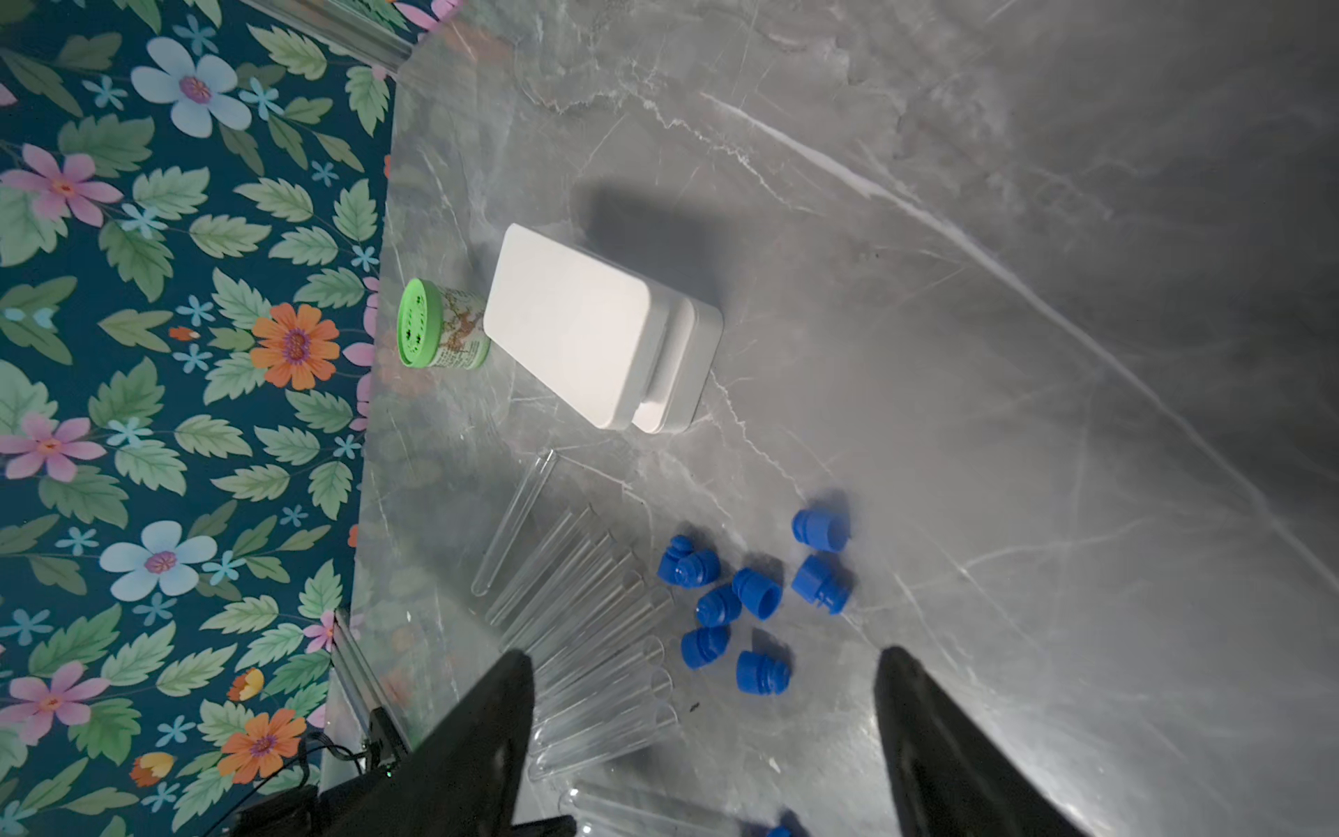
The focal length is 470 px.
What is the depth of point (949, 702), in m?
0.078
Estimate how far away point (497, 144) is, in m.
0.415
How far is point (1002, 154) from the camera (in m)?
0.162
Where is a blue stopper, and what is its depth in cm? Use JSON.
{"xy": [755, 588], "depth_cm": 20.4}
